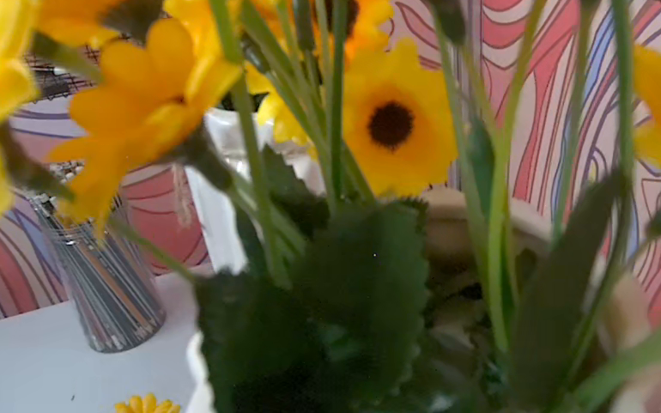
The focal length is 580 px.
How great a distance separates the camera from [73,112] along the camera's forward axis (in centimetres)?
9.0

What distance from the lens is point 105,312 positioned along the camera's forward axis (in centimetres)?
66.1

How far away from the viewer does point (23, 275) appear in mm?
805

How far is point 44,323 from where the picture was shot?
2.445 ft

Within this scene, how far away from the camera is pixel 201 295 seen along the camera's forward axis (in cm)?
8.8

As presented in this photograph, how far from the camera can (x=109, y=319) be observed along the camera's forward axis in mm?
665

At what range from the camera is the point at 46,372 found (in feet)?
2.210
